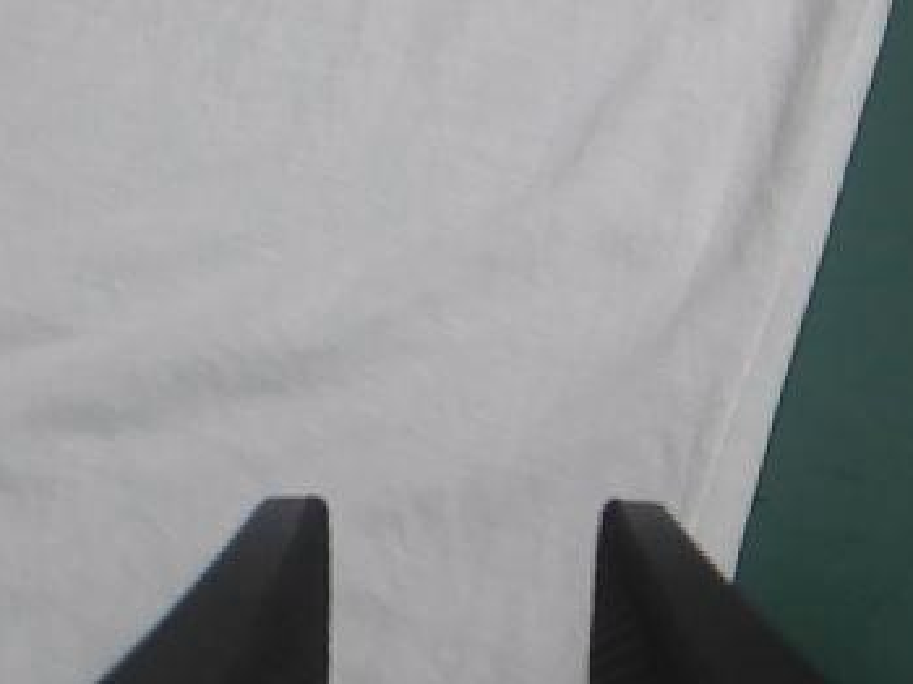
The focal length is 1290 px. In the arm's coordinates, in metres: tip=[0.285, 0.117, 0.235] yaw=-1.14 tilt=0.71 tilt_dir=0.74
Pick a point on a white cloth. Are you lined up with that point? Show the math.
White cloth: pixel (173, 105)
Where the gripper would land if it went straight down: (631, 634)
Gap right in the picture ≈ -0.112 m
Gap up in the picture ≈ 0.125 m
Picture right, in the arm's axes = (cos(yaw), sin(yaw)) = (cos(-1.14), sin(-1.14)) = (0.418, -0.909)
Picture up, in the arm's axes = (-sin(yaw), cos(yaw)) = (0.909, 0.418)
Move = gap right × picture right + gap up × picture up = -0.112 × (0.418, -0.909) + 0.125 × (0.909, 0.418) = (0.067, 0.154) m
Goal = tip + move = (0.285, 0.117) + (0.067, 0.154) = (0.352, 0.271) m
Length of the move = √(0.067² + 0.154²) = 0.168 m
Lined up (within 0.02 m)? 0.168 ≥ 0.02, so no
